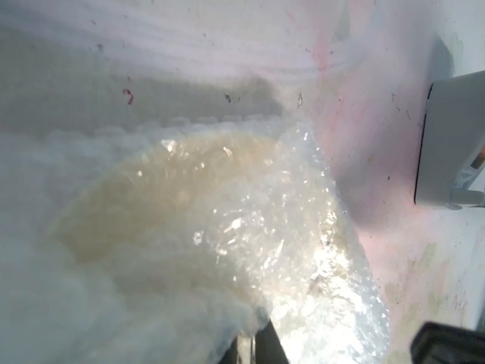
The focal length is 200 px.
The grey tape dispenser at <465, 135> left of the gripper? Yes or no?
no
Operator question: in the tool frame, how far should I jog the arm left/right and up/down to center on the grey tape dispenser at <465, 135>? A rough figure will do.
Move the gripper 0.18 meters right and 0.05 meters up.
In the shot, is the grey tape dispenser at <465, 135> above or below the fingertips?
In the shot, the grey tape dispenser at <465, 135> is above the fingertips.
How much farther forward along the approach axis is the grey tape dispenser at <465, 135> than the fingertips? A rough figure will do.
Looks like 0.11 meters.
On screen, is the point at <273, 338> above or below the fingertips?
In the image, the point at <273, 338> is below the fingertips.
